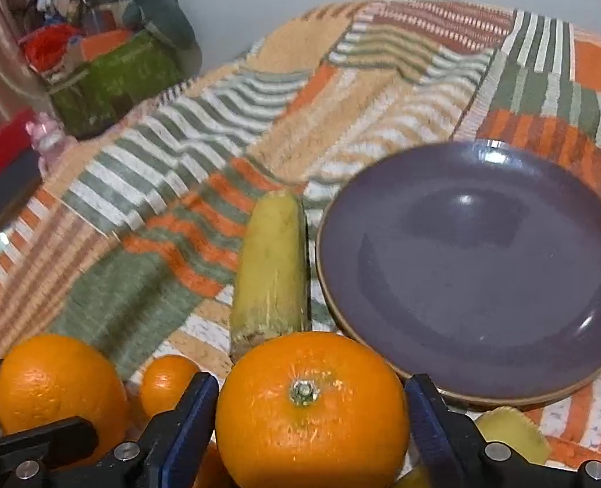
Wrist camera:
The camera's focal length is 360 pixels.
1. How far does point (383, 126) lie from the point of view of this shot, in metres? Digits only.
0.283
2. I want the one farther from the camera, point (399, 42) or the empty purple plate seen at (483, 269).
point (399, 42)
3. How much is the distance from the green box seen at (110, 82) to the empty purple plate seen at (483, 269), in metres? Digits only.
1.437
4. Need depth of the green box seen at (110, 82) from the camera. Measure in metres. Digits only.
1.156
